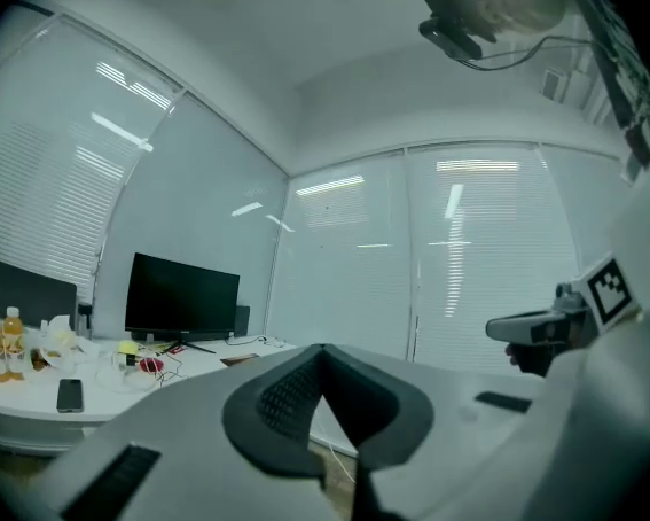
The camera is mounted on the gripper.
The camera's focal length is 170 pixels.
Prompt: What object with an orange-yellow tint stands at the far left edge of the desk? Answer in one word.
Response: Bottle

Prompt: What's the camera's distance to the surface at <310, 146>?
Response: 1.8m

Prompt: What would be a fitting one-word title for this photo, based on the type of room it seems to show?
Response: Office

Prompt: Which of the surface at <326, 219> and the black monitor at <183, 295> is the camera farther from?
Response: the surface at <326, 219>

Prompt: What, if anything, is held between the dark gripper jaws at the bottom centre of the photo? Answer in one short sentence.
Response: The gripper is not holding anything.

